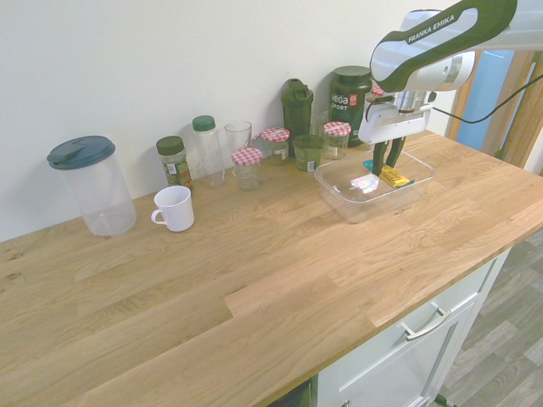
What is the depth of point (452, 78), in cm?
57.0
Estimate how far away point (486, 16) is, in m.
0.40
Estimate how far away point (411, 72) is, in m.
0.53
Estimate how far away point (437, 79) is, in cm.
56.5
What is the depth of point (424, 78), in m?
0.56
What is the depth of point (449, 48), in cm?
45.3
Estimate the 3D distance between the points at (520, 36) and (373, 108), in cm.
30.1
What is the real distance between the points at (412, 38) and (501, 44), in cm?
12.6
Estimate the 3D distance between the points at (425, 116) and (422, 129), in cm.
3.1
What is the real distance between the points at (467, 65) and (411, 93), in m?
0.12
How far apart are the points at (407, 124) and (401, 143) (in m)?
0.05
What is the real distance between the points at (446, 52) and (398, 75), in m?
0.09
